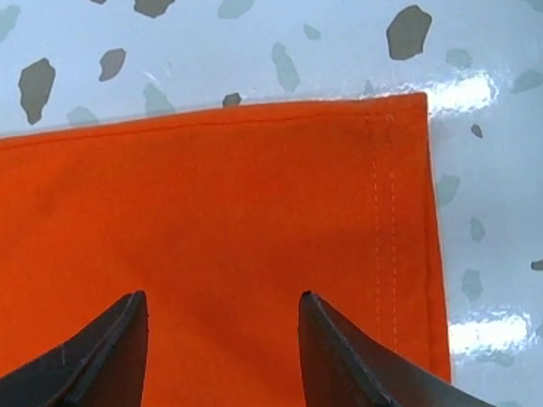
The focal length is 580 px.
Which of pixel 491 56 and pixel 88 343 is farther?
pixel 491 56

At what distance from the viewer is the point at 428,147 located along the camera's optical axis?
0.211 metres

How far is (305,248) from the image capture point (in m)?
0.216

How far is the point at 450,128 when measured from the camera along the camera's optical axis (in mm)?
210

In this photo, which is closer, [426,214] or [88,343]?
[88,343]

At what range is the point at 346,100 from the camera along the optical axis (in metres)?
0.212

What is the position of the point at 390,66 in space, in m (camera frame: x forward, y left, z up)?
(0.210, -0.041, 0.048)

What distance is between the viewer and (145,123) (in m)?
0.217

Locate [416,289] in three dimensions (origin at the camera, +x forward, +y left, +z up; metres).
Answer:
(0.214, -0.053, -0.032)

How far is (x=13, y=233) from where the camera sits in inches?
8.81

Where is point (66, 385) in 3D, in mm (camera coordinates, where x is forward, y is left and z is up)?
(83, 31, -27)

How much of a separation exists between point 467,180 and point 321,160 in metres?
0.052

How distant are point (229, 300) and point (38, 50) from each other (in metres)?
0.121

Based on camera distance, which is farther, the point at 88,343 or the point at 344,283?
the point at 344,283

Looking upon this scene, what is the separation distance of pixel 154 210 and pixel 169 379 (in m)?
0.068

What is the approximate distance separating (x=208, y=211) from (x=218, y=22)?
0.227ft

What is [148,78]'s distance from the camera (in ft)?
0.711

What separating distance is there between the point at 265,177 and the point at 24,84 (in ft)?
0.332

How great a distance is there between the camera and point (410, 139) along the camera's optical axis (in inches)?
8.27

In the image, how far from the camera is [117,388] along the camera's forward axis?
10.5 centimetres

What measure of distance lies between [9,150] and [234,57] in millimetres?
96
